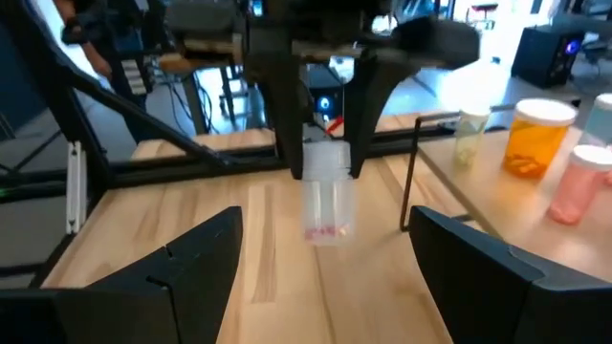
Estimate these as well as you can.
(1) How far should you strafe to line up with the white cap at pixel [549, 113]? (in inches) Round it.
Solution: 8 in to the right, roughly.
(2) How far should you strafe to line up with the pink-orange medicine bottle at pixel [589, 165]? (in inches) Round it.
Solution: 7 in to the right, roughly.
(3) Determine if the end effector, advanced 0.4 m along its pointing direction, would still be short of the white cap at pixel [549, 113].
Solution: nope
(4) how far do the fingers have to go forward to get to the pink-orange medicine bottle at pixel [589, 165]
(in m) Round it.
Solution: 0.11 m forward.
